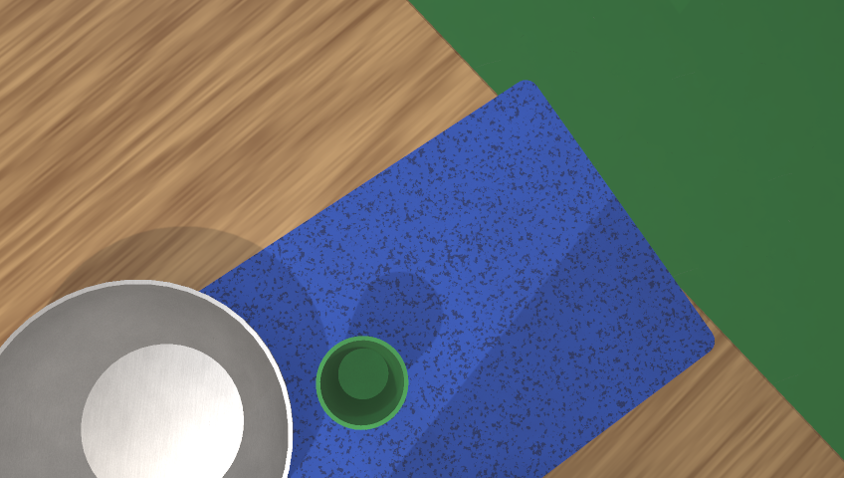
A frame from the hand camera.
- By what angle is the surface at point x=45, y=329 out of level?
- Roughly 72°
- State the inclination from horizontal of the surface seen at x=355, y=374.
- Roughly 0°
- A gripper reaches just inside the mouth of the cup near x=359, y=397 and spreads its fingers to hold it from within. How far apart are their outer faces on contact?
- Roughly 47 mm
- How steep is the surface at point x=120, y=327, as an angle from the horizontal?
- Roughly 49°
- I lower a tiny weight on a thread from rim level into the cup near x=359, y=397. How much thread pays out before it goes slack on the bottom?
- Roughly 71 mm
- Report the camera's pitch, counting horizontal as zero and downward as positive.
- Roughly 82°
